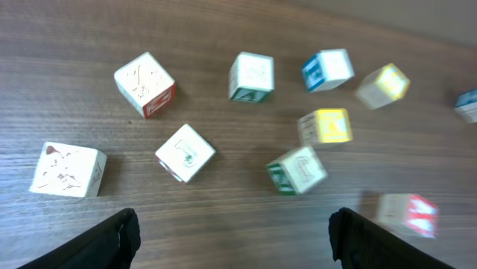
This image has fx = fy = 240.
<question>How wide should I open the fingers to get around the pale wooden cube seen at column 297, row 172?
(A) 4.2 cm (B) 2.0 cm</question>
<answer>A</answer>
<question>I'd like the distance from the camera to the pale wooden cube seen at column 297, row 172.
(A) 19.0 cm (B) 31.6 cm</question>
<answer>A</answer>
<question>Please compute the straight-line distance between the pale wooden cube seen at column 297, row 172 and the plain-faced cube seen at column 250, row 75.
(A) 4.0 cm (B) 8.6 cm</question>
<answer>B</answer>
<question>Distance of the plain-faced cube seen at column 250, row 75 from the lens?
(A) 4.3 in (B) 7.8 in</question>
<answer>B</answer>
